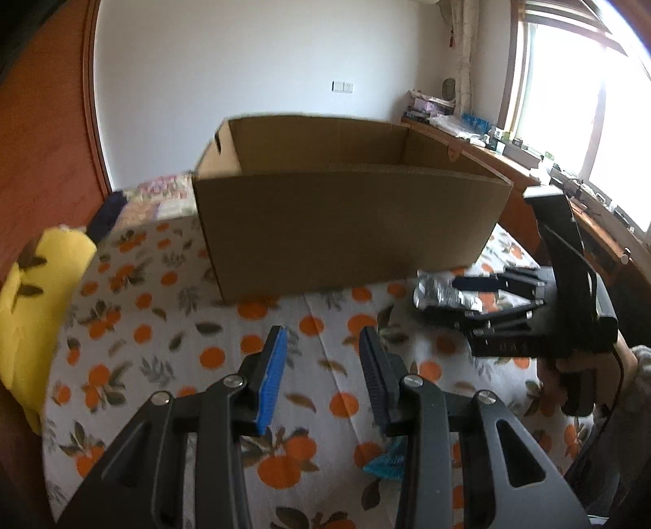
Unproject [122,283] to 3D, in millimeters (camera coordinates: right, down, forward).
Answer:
(-226, 15, 214)

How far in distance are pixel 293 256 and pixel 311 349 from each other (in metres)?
0.07

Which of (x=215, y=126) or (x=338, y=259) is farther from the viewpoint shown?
(x=215, y=126)

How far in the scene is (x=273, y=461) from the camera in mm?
124

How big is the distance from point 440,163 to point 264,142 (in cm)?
26.0

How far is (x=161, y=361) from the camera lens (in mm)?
163

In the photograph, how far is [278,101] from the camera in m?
1.54

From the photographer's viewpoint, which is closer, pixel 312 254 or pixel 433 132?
pixel 312 254

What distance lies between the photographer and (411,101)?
1.73 meters

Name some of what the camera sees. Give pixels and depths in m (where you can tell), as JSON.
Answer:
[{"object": "teal wrapper", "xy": [387, 462], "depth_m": 0.117}, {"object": "box", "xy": [350, 228], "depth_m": 0.188}, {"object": "yellow plush toy", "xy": [45, 301]}]

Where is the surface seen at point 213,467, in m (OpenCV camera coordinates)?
(-0.027, 0.048, 0.042)

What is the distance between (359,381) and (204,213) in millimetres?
161

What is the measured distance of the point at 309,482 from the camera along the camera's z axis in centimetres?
11.5

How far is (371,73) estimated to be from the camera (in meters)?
1.53

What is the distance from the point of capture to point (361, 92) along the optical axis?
1.64 m

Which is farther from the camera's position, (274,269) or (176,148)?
(176,148)

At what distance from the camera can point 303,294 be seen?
23.2cm

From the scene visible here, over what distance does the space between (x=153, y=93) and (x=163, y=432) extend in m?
2.08
